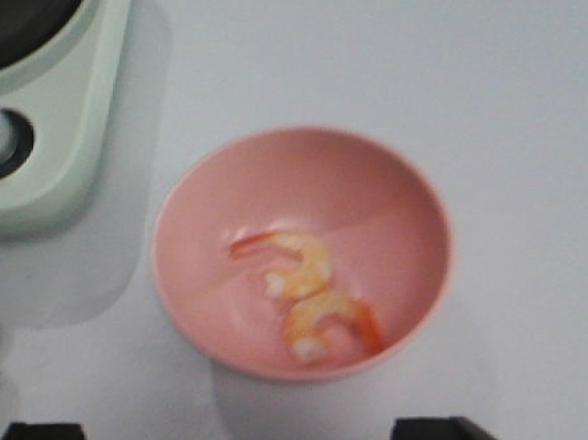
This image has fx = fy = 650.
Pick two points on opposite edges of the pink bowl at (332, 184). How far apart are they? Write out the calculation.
Real size ≈ 13.1 cm
Edge pixels: (151, 253), (450, 253)
Size in pixels = 450 - 151 = 299 px
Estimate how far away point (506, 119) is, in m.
0.372
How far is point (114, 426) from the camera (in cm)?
33.1
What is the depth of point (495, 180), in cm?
35.5
